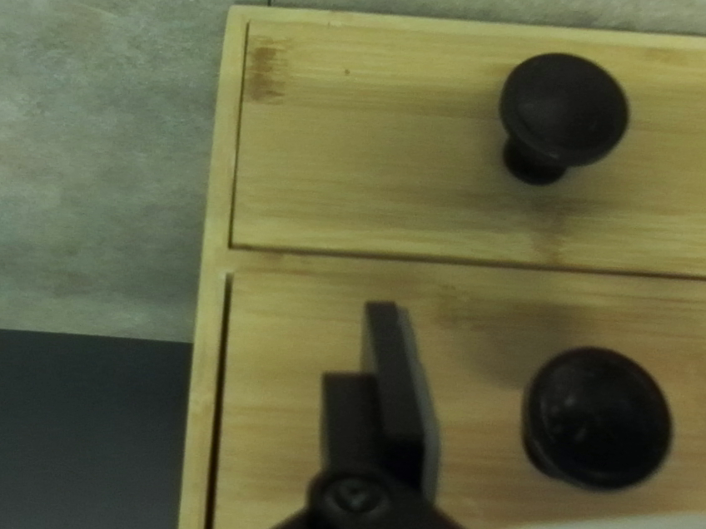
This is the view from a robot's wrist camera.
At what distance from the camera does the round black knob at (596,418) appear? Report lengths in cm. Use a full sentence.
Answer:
In camera coordinates, the round black knob at (596,418) has a depth of 17.6 cm.
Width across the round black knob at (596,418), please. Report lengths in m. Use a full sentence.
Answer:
The round black knob at (596,418) is roughly 0.029 m across.
